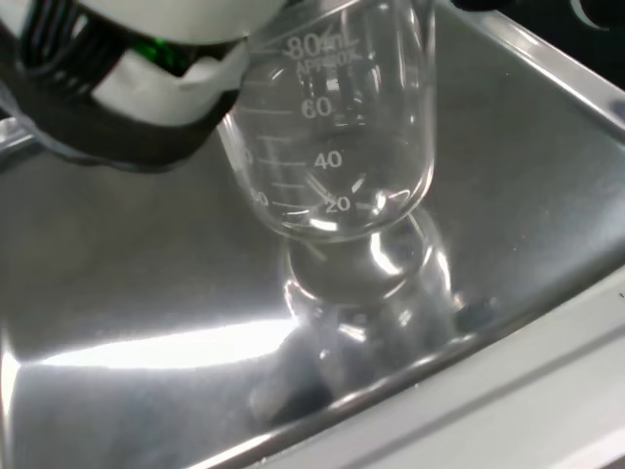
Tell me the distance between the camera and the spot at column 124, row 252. Around 18 centimetres.
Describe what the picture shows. A clear glass beaker with white markings is over a shiny metal tray, with part of a white and black gripper at the upper left.
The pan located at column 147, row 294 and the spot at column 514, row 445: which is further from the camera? The pan located at column 147, row 294.
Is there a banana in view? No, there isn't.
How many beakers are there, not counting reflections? There is one beaker.
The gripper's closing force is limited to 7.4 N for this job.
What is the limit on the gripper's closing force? 7.4 N
